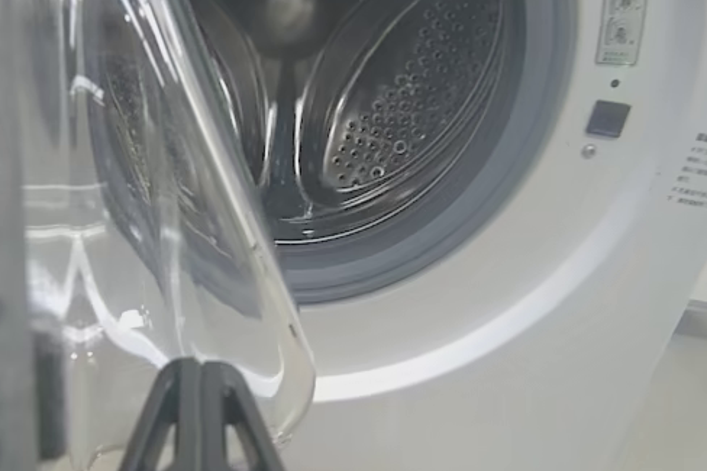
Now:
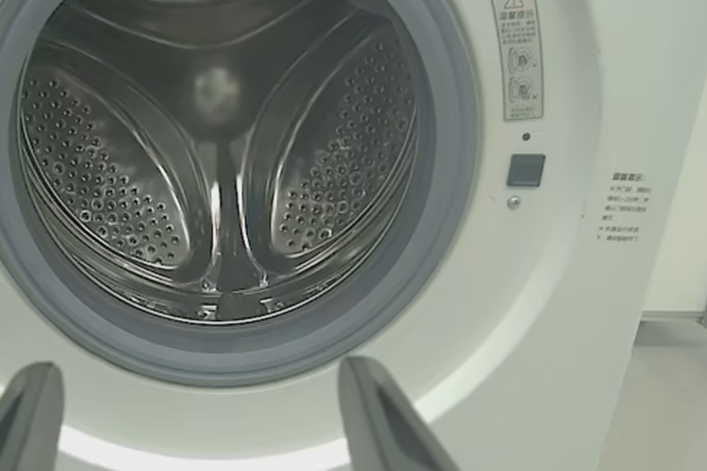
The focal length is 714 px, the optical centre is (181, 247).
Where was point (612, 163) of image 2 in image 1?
[698, 122]
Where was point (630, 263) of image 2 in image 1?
[696, 230]
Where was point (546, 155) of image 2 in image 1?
[632, 106]
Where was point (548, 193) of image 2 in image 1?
[626, 146]
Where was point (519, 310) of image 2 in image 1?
[573, 264]
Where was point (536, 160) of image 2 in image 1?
[621, 109]
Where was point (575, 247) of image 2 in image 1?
[645, 205]
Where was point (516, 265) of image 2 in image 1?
[579, 218]
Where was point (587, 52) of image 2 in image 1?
[696, 1]
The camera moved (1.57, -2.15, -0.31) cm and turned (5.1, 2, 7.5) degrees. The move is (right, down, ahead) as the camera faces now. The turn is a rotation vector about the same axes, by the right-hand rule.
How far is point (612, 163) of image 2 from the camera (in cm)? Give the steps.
Same point in image 1: (698, 122)
Lens distortion: too large to triangulate
Depth: about 40.0 cm
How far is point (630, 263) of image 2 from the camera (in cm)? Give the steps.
Same point in image 1: (696, 230)
Lens distortion: too large to triangulate
Depth: about 42.1 cm
